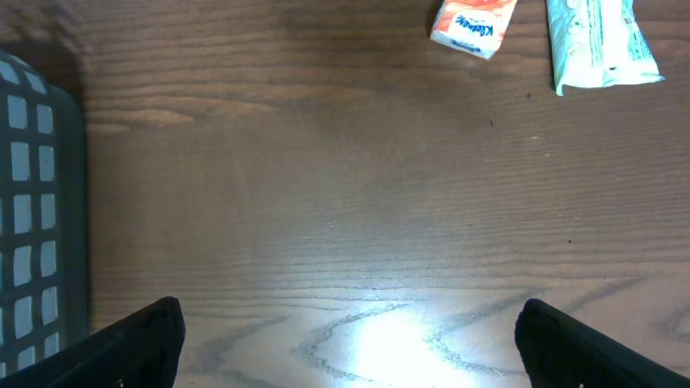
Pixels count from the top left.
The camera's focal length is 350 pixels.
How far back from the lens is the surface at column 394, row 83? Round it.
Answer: 30 cm
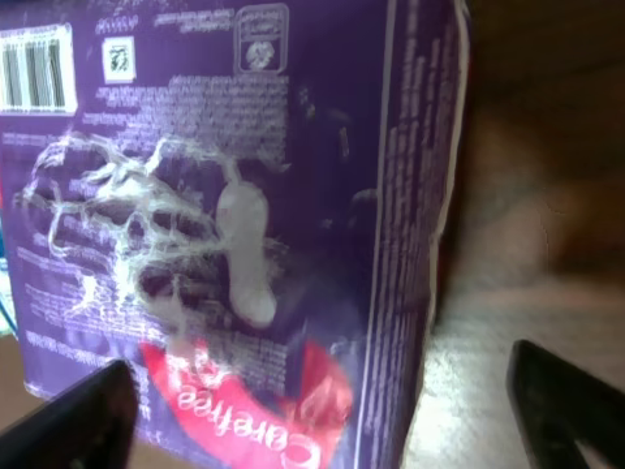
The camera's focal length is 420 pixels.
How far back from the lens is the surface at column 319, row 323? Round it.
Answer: 8 cm
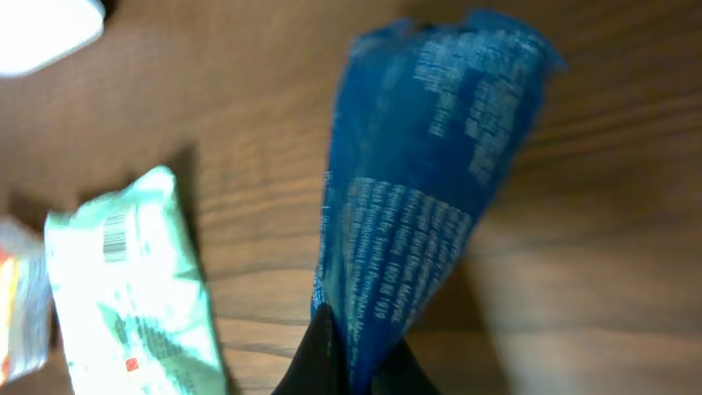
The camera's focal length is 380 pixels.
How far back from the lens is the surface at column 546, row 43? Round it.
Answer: 12 cm
